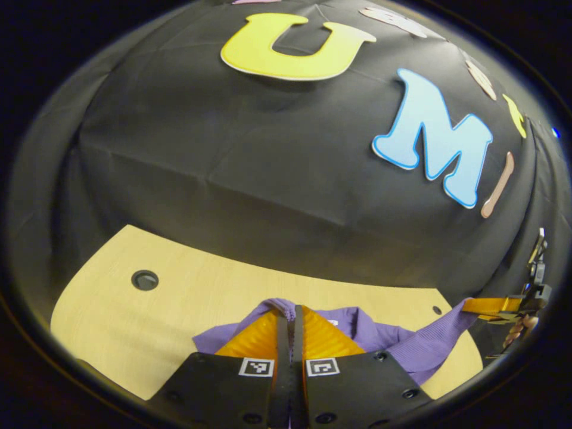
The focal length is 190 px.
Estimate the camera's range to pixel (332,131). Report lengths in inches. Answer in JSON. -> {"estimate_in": 14.0}
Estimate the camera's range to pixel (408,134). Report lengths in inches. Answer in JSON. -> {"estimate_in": 13.3}
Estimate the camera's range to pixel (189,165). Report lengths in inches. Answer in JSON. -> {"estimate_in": 15.2}
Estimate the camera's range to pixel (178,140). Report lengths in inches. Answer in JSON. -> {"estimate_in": 14.2}
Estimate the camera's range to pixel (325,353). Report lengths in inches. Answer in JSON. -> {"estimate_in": 2.9}
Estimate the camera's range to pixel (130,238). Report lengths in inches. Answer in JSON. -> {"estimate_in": 14.1}
